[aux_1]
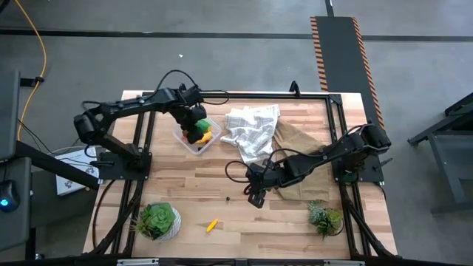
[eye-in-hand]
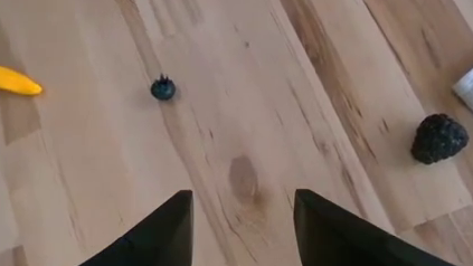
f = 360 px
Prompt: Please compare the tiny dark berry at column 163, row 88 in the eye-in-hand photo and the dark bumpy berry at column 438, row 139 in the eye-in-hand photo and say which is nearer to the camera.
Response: The dark bumpy berry

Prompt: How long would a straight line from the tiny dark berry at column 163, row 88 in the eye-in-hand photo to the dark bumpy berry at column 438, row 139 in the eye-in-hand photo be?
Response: 0.154 m

